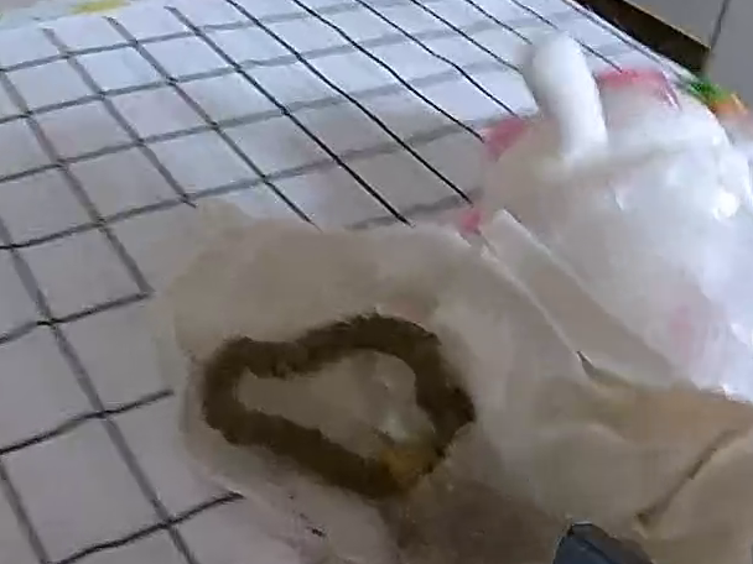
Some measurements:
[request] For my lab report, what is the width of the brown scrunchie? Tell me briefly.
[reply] 7.5 cm wide.
